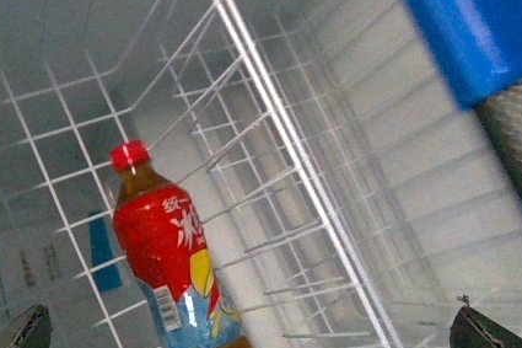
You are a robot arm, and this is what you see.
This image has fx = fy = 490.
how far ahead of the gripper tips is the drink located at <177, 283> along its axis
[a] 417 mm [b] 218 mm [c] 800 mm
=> b
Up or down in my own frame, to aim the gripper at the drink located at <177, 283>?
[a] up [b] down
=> b
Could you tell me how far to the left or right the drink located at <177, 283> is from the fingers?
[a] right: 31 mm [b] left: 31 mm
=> b
